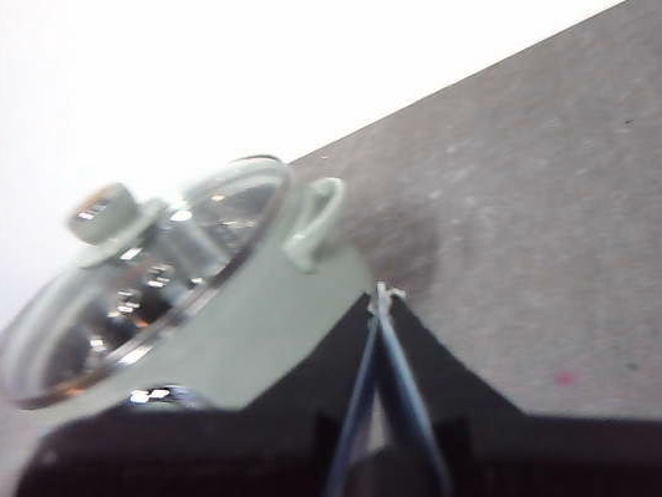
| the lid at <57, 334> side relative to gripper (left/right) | left |
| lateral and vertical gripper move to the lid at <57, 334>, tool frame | left 25 cm, down 18 cm |
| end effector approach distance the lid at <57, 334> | 25 cm |
